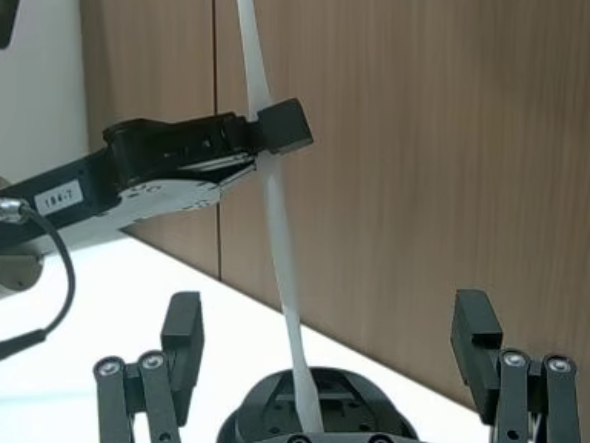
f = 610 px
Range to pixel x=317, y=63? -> 0.512 m
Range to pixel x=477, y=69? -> 0.398 m
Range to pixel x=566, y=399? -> 0.141 m
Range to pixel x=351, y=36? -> 0.477 m
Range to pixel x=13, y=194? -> 0.257 m
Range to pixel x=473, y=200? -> 0.424 m
